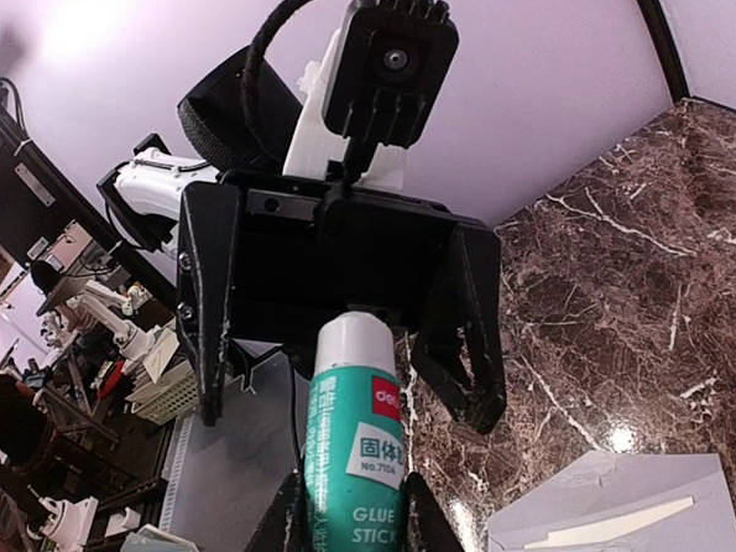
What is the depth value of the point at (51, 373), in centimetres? approx. 256.8cm
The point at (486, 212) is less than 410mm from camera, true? no
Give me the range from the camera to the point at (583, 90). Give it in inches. approx. 23.9in
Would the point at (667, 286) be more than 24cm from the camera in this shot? yes
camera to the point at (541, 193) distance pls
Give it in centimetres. approx. 68.5cm
